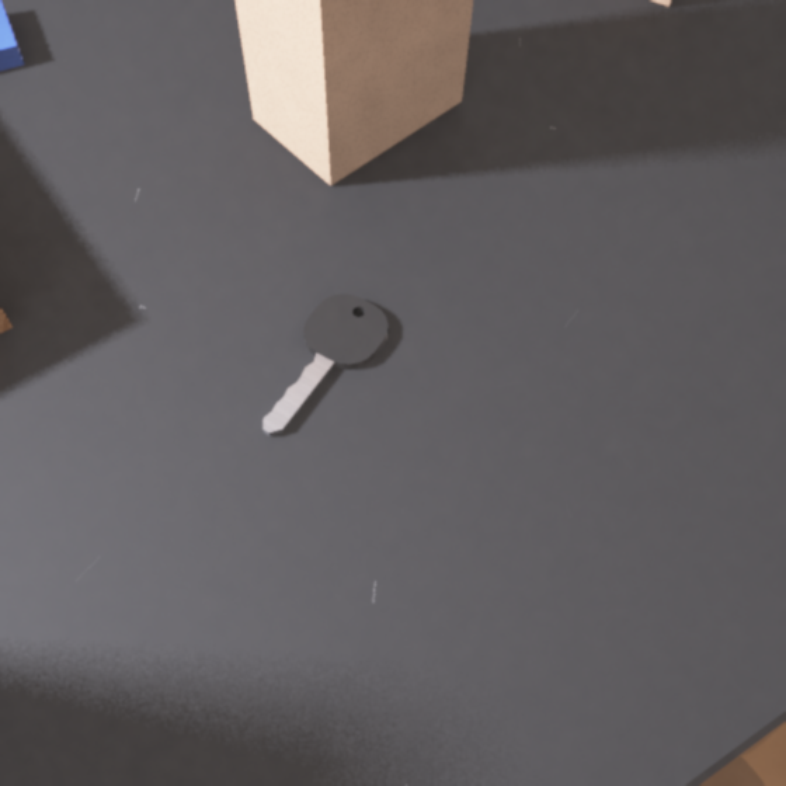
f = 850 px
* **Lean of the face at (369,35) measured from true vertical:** 0°
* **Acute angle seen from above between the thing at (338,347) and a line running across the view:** 58°
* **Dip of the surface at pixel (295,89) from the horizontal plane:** 90°
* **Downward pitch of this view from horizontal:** 60°
